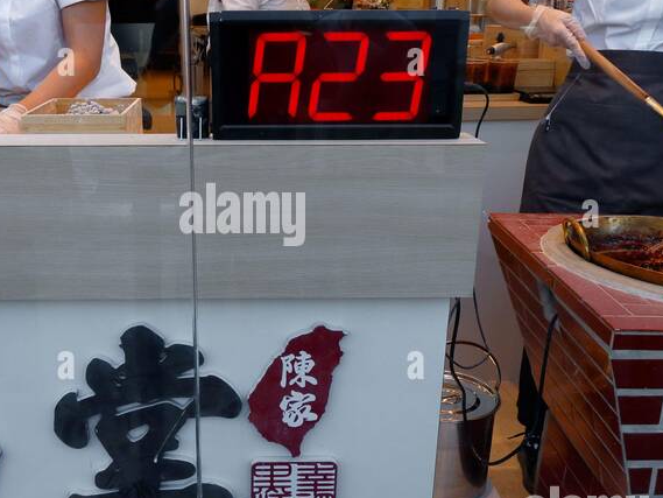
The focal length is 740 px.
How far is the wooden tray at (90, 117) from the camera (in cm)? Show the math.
Edges: (26, 115), (144, 115)
Actual size ~ 20.2 cm
Size in the image = 144 - 26 = 118 px
Distance from the camera = focal length * actual size / size in the image = 740 * 20.2 / 118 = 126.7 cm
